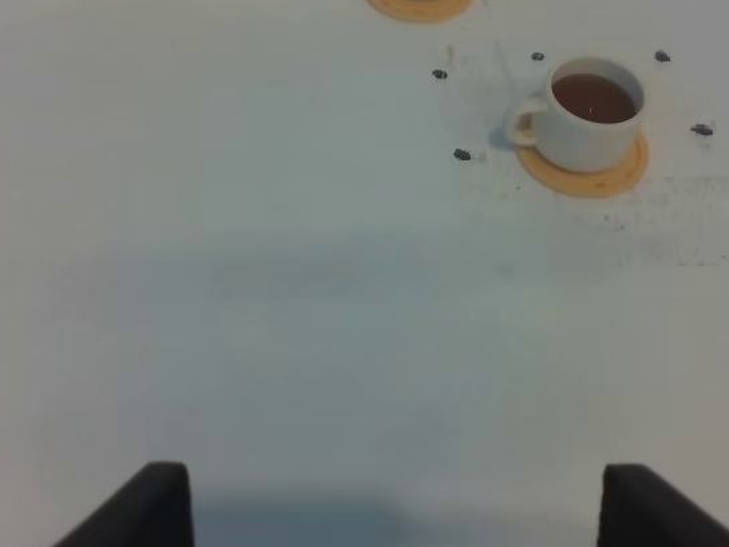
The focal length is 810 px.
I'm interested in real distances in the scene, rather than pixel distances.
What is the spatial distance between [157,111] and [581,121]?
22.0cm

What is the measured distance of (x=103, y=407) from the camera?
34.5cm

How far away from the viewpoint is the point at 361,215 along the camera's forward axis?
40.8cm

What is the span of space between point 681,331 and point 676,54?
19.4cm

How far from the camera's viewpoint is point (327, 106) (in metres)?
0.448

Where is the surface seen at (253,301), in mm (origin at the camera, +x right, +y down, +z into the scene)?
(-51, 13, 377)

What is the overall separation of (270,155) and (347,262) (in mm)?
77

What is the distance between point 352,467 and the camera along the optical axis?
1.101 feet

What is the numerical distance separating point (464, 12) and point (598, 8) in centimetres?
8.4

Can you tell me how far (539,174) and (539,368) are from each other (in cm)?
11.3

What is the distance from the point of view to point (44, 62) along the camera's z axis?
1.487 feet

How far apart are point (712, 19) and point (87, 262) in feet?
1.301

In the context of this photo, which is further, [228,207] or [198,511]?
[228,207]

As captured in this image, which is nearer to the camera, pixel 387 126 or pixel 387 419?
pixel 387 419

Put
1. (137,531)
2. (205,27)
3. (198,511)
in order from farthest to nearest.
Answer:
1. (205,27)
2. (198,511)
3. (137,531)

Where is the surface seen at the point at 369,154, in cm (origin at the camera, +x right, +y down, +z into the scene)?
(0.3, -6.3, 43.0)

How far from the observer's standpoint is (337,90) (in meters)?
0.455

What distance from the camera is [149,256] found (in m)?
0.387

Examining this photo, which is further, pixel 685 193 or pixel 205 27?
pixel 205 27

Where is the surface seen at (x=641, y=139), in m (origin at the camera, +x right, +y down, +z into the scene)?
(0.150, -0.073, 0.444)

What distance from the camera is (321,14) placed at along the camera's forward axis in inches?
19.25

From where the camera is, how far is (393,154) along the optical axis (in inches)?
16.97

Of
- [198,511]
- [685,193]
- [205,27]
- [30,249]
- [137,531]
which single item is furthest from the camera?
[205,27]
